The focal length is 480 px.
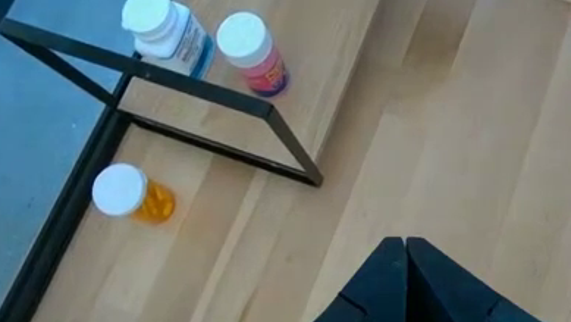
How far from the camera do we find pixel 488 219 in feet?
1.325

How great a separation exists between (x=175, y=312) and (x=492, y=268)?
289mm

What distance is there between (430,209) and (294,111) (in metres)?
0.152

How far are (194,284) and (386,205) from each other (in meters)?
0.192

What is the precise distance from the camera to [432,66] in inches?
18.15

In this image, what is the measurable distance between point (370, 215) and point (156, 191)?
19.4 cm

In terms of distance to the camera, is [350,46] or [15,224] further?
[15,224]

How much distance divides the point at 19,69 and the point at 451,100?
1526 mm

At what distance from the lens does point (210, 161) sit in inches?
19.04

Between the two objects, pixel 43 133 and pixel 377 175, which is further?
pixel 43 133

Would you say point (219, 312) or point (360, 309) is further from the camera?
point (219, 312)

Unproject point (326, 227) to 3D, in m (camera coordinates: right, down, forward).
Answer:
(0.039, 0.061, 0.437)

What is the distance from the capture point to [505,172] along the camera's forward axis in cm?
41.3

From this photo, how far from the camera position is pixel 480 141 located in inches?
16.82

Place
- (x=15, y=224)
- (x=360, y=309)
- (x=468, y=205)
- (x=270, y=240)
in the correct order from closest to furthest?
(x=360, y=309), (x=468, y=205), (x=270, y=240), (x=15, y=224)

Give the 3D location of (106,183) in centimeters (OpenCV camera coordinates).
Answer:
(-15.0, 1.9, 42.9)

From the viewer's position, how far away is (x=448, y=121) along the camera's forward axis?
44.1 centimetres

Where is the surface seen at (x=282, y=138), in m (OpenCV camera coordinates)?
(-0.001, -0.014, 0.312)

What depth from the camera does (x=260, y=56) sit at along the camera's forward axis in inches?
14.75

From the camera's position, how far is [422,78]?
460mm

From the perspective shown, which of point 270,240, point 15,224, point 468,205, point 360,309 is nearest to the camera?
point 360,309

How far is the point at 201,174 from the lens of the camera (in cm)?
48.2

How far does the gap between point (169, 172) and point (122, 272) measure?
0.104 meters
